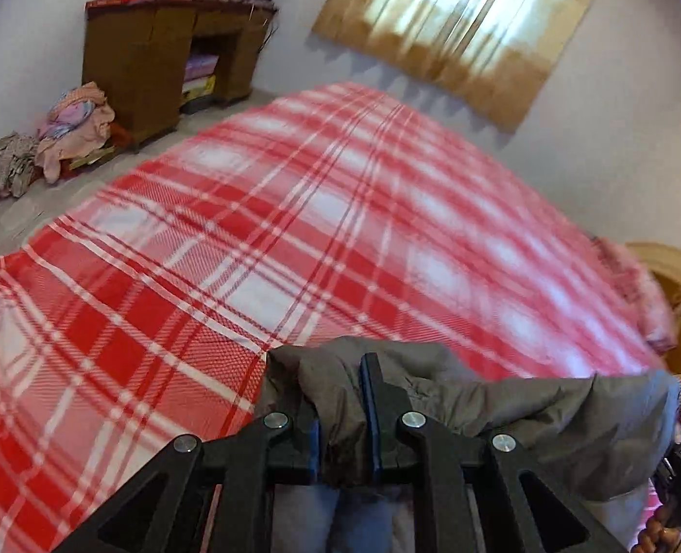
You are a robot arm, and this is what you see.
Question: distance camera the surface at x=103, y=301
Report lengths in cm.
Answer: 16.1

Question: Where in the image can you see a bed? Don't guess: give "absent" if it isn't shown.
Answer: x=289, y=221

